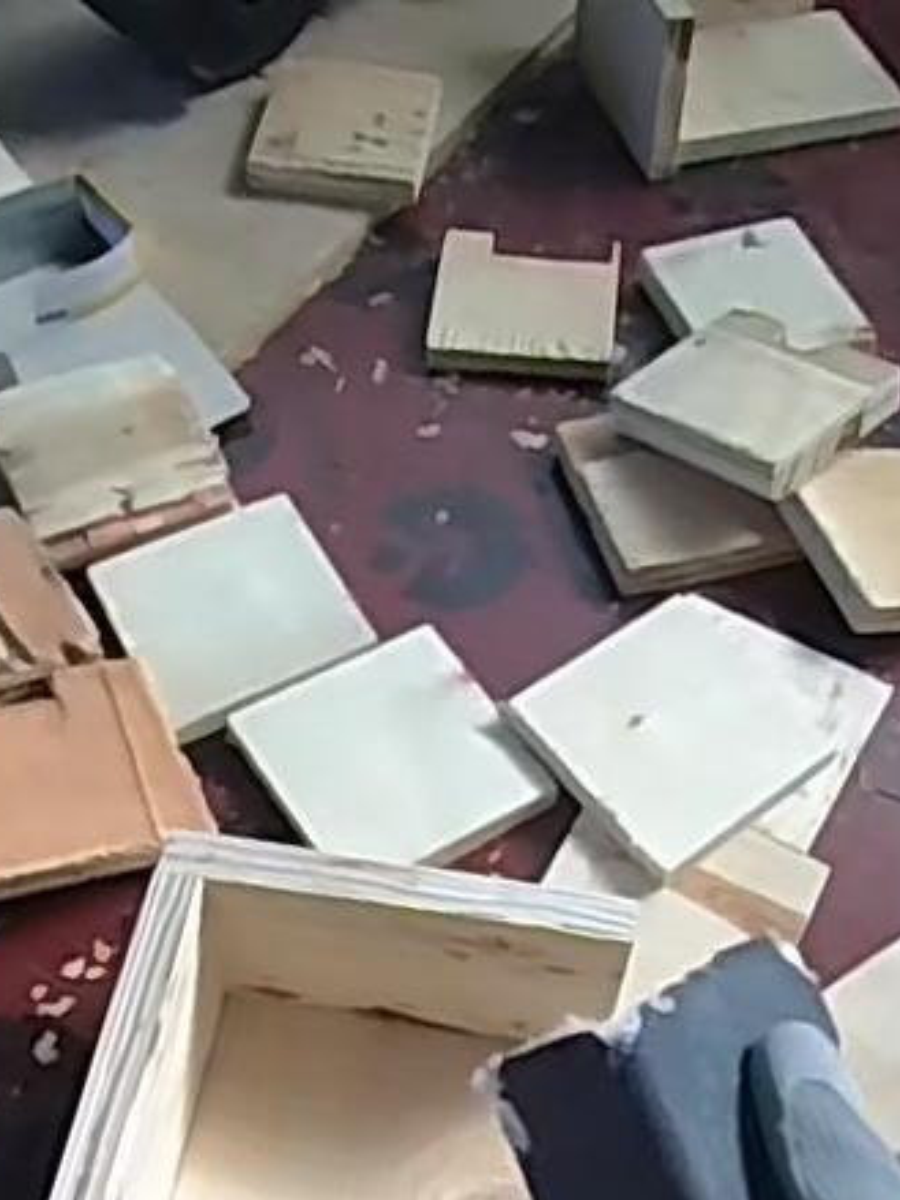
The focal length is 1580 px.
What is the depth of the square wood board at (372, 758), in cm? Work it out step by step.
Opposite edges: (288, 821), (493, 700)
True size ≈ 8.9 cm
Apparent size = √((493 − 288)² + (821 − 700)²) = 238 px
Depth = focal length × true size ÷ apparent size = 1580 × 8.9 ÷ 238 = 59.1 cm
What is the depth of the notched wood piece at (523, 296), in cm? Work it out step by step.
Opposite edges: (430, 304), (617, 304)
True size ≈ 8.9 cm
Apparent size = 617 − 430 = 187 px
Depth = focal length × true size ÷ apparent size = 1580 × 8.9 ÷ 187 = 75.2 cm
